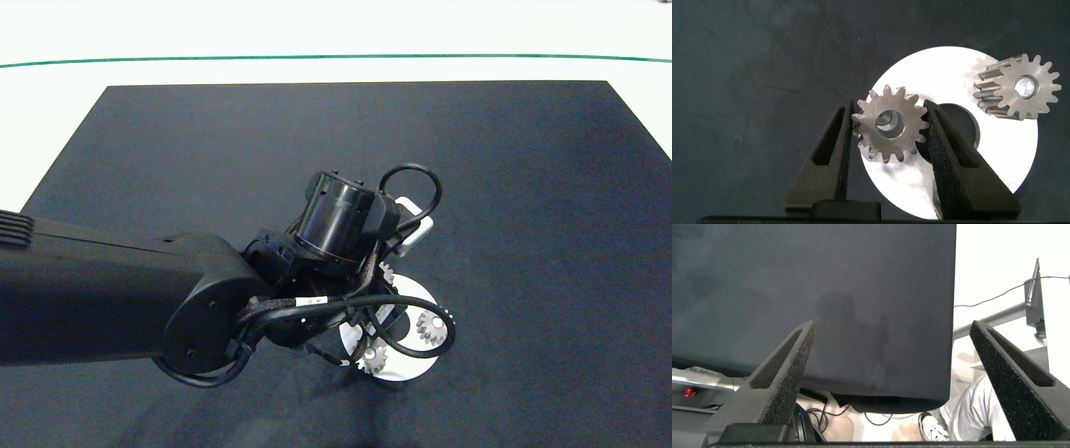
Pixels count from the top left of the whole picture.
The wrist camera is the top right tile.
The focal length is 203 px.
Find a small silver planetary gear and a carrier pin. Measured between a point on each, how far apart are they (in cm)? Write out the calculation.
Small silver planetary gear: at (891, 124), depth ≈ 11.7 cm
Carrier pin: at (1025, 87), depth ≈ 13.0 cm
Offset in the image plane ≈ 9.2 cm
Depth offset = 13.0 − 11.7 = 1.3 cm
Straight-line distance = √(offset in the image plane² + depth offset²) = √(9.2² + 1.3²) = 9.3 cm
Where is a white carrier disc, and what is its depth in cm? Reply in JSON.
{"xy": [999, 158], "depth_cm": 15.5}
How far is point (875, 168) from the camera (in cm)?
15.9
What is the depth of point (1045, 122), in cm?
16.0
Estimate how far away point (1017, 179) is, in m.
0.156
